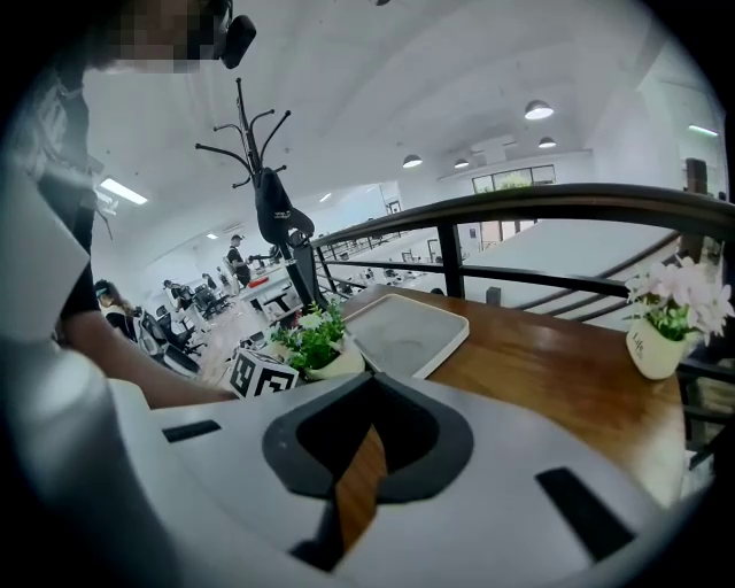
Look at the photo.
How much farther off is pixel (351, 154) than pixel (469, 207)? A rough figure will do. Write numbers in words.
Three hundred twenty centimetres.
How much farther off is pixel (409, 161) than pixel (322, 295)? A rough figure will do. Write numbers in words.
Two hundred twenty-one centimetres.
How much farther off is pixel (386, 138) than pixel (392, 335)? A rough figure will do. Write numbers in words.
Three hundred sixteen centimetres.
If I'm looking through this camera, how far away is pixel (254, 357)? A rough figure will do. Write numbers in words.
Twenty-two centimetres.
Estimate the distance that separates pixel (469, 207) and pixel (351, 154). A rough figure will do. Write numbers in words.
Four hundred fifty-one centimetres.
Find the distance between pixel (386, 138) and pixel (409, 161). A rough figure will do. Write numbers in words.
Ninety centimetres.
